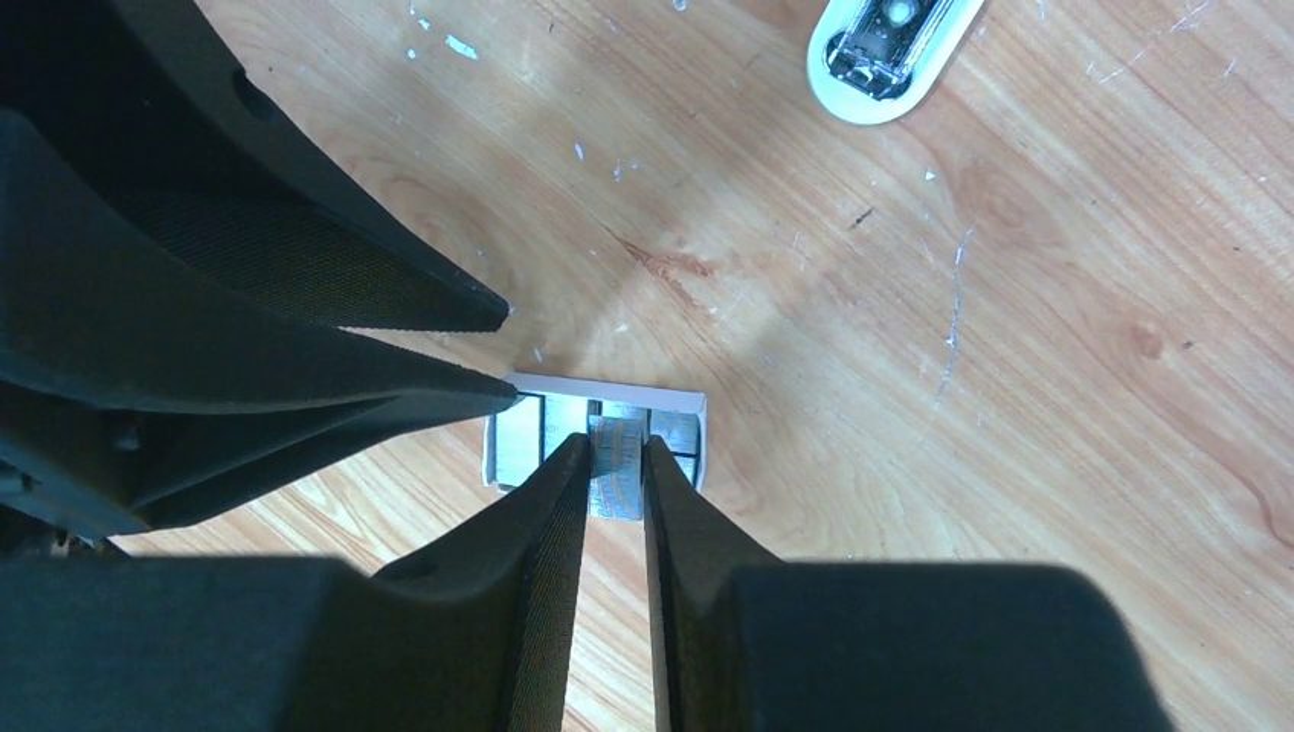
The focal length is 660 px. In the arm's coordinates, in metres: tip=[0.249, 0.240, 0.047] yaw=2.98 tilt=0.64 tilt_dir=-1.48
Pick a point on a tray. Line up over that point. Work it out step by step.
Tray: at (611, 386)
Going straight down, the gripper lands at: (622, 434)
Error right in the image ≈ -0.007 m
Error up in the image ≈ 0.006 m
Image right, in the arm's axes = (cos(yaw), sin(yaw)) = (cos(2.98), sin(2.98)) = (-0.987, 0.161)
Image up, in the arm's axes = (-sin(yaw), cos(yaw)) = (-0.161, -0.987)
Move = error right × image right + error up × image up = -0.007 × (-0.987, 0.161) + 0.006 × (-0.161, -0.987) = (0.006, -0.007) m
New position = tip + move = (0.249, 0.240) + (0.006, -0.007) = (0.255, 0.233) m
Length of the move = √(0.006² + (-0.007)²) = 0.009 m
Already lined up (within 0.02 m)? 0.009 < 0.02, so yes
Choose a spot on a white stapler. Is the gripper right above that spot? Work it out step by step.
White stapler: at (893, 46)
Going straight down, the gripper lands at: (622, 434)
Error right in the image ≈ 0.056 m
Error up in the image ≈ 0.086 m
Image right, in the arm's axes = (cos(yaw), sin(yaw)) = (cos(2.98), sin(2.98)) = (-0.987, 0.161)
Image up, in the arm's axes = (-sin(yaw), cos(yaw)) = (-0.161, -0.987)
Move = error right × image right + error up × image up = 0.056 × (-0.987, 0.161) + 0.086 × (-0.161, -0.987) = (-0.069, -0.076) m
New position = tip + move = (0.249, 0.240) + (-0.069, -0.076) = (0.180, 0.164) m
Length of the move = √((-0.069)² + (-0.076)²) = 0.103 m
Lined up (within 0.02 m)? 0.103 ≥ 0.02, so no
